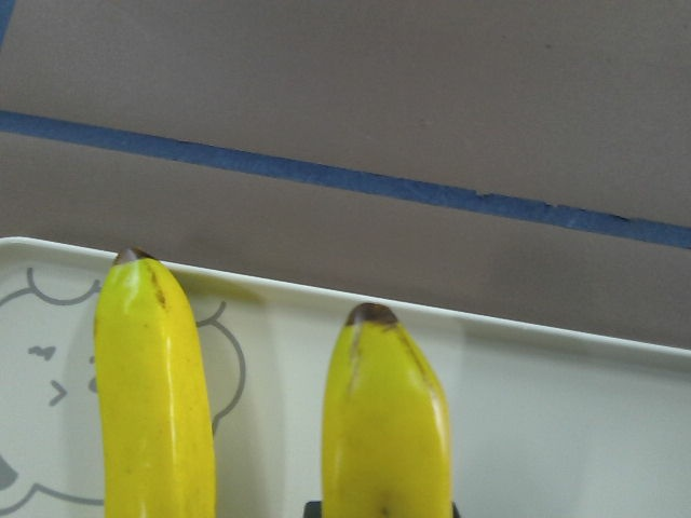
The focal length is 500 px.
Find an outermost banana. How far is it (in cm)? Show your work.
Position in the image: (159, 461)
Edge pixels: (98, 387), (204, 380)
Size in pixels = sqrt((204 - 98)^2 + (387 - 380)^2) = 106 px
True size ≈ 3.6 cm
Depth = focal length * true size / size in pixels = 500 * 3.6 / 106 = 17.0 cm
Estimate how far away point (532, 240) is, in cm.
22.0
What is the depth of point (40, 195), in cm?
22.2
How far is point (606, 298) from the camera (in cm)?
21.5
